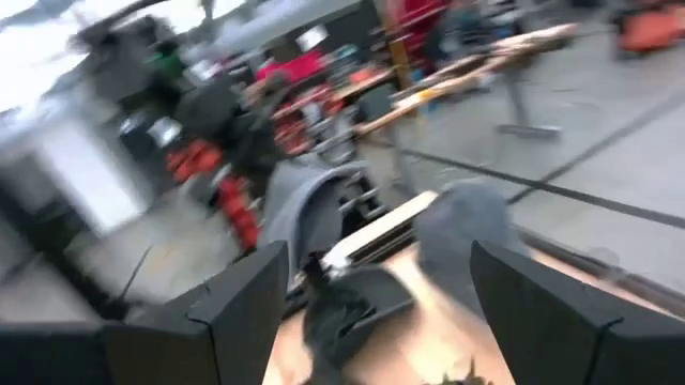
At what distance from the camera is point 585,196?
79.96 inches

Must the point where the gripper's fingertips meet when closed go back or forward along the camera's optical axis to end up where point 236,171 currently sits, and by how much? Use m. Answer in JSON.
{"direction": "forward", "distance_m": 0.284}

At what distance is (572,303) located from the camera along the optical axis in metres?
0.06

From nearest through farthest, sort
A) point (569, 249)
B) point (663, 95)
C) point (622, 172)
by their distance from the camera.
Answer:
1. point (569, 249)
2. point (622, 172)
3. point (663, 95)

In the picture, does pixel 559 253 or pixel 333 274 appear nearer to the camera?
pixel 559 253

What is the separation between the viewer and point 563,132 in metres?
2.84

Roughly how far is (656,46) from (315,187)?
4555 millimetres

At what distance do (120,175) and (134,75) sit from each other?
5.73 metres

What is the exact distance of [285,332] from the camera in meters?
0.71

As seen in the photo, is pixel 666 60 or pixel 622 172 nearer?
pixel 622 172

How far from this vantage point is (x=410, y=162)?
12.034 feet

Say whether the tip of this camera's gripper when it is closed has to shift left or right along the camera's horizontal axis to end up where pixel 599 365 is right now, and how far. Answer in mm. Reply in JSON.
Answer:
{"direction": "right", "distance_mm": 33}

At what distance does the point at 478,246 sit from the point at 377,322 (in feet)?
1.77

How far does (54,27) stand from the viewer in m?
3.75

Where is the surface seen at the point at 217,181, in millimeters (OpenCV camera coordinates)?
(-147, -15, 402)

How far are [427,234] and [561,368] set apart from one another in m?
0.42

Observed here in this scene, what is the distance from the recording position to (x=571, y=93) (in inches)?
134.39

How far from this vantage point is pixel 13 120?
4.50 m

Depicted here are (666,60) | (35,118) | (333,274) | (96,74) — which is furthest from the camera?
(35,118)

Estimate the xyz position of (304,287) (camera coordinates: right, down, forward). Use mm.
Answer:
(-93, 220, 818)

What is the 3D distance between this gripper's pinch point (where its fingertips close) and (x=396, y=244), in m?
0.71

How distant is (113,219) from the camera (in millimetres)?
5181

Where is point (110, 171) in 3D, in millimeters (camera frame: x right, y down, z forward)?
(-3443, -336, 5052)

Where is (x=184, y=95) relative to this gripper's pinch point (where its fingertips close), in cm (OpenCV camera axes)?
(-18.2, -12.5, 26.0)

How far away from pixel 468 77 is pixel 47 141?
5410 millimetres

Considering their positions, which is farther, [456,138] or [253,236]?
[456,138]

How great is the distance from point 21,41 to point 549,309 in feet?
17.56
